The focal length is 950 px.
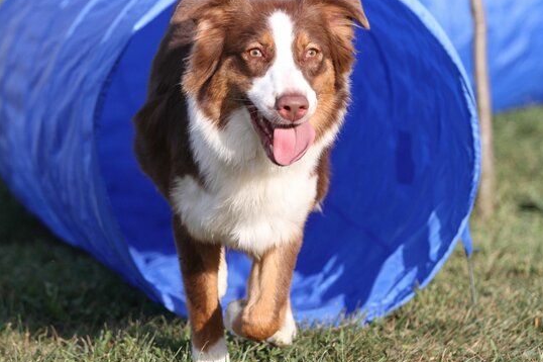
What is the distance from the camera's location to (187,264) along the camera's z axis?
15.2ft

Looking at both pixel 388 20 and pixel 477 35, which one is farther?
pixel 477 35

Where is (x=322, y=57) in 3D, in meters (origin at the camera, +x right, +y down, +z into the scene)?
(0.23, -0.55, 4.25)

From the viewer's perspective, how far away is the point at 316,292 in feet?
19.0

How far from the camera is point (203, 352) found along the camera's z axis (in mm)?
4494

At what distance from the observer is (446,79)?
5312 mm

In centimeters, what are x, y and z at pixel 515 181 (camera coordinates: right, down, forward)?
(210, 0, 825)

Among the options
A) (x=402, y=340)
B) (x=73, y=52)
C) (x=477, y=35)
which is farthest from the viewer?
(x=477, y=35)

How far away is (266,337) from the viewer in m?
4.52

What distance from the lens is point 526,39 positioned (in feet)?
31.7

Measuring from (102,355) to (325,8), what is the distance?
195cm

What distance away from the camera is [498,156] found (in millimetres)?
8891

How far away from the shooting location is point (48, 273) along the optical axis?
6158 mm

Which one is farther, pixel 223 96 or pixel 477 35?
pixel 477 35

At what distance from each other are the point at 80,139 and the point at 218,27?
1357mm

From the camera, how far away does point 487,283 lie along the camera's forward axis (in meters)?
5.87

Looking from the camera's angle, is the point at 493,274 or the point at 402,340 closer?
the point at 402,340

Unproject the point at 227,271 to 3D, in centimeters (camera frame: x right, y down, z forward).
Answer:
(-27, 55, 584)

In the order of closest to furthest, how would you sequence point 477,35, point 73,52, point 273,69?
point 273,69
point 73,52
point 477,35

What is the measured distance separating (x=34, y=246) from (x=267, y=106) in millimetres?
3680

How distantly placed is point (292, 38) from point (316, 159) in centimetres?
70

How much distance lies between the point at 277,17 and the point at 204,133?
0.63 m

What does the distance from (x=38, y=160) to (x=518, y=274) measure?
3.20 m
